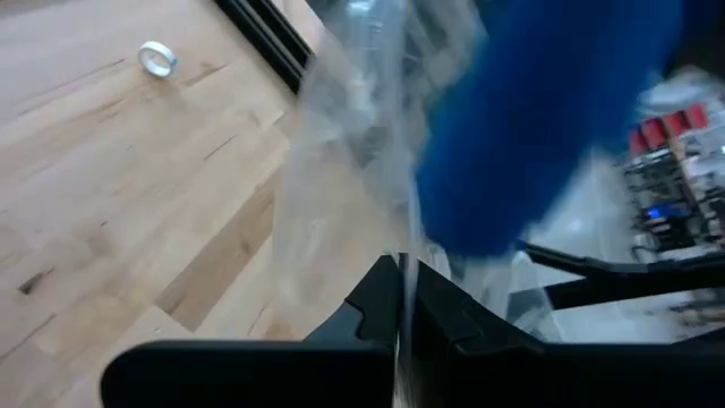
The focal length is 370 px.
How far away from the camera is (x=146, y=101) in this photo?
367mm

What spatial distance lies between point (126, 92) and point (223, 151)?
0.346ft

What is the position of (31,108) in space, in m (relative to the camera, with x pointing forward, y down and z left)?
(0.298, -0.081, 0.274)

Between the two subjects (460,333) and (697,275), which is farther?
(697,275)

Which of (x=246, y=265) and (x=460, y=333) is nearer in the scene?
(x=460, y=333)

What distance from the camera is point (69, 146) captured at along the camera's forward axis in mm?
306

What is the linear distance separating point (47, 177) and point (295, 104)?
0.981 feet

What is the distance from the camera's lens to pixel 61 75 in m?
0.322

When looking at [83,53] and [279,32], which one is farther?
[279,32]

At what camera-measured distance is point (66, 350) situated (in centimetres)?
26.0

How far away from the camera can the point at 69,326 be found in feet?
0.872

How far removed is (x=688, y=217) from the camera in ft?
11.691

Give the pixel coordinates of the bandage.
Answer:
(544, 125)

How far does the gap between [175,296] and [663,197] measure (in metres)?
4.676

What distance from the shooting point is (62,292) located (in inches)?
10.64

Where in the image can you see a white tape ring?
(158,57)

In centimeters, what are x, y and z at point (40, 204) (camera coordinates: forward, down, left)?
(28.0, -0.2, 25.0)

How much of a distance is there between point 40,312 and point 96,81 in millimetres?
211

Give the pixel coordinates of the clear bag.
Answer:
(378,176)

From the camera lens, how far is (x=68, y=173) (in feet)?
0.983
